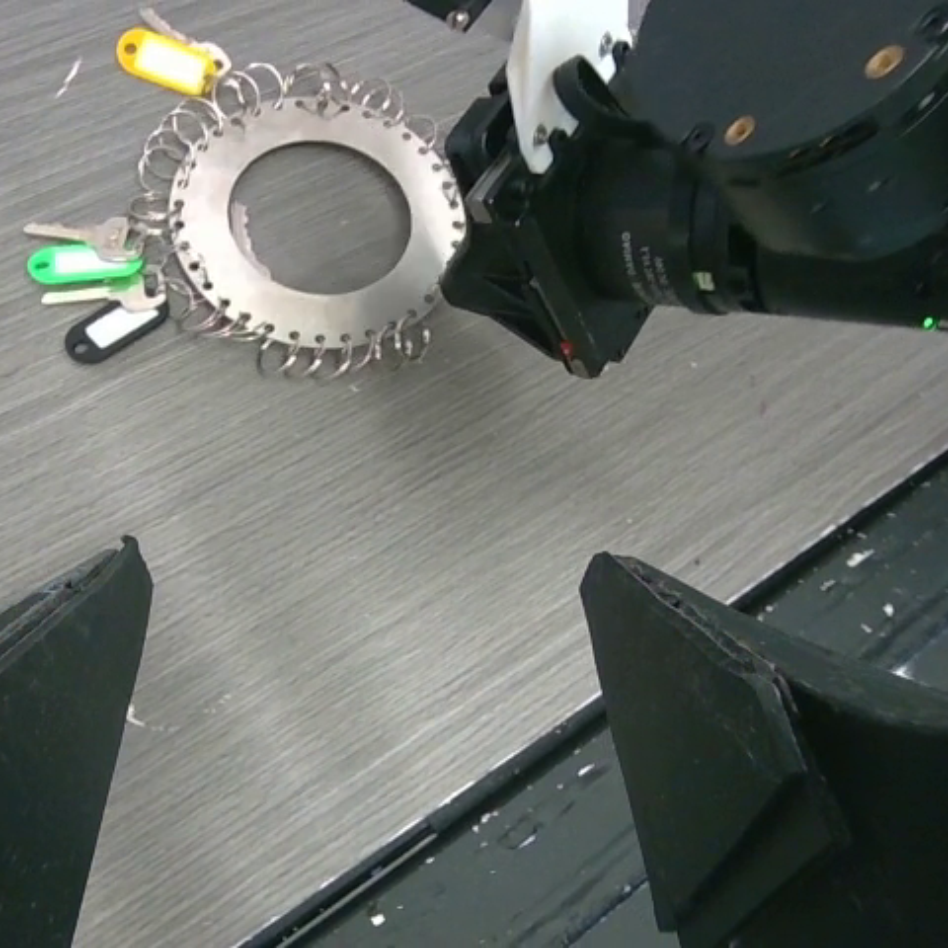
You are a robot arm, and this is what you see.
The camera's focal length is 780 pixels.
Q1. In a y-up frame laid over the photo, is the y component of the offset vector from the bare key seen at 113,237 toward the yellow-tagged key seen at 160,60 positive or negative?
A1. positive

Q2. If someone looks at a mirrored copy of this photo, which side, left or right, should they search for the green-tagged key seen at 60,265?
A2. right

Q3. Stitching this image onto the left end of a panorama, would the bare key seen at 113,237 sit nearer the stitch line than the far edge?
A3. no

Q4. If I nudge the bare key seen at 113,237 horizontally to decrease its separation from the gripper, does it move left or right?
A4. right

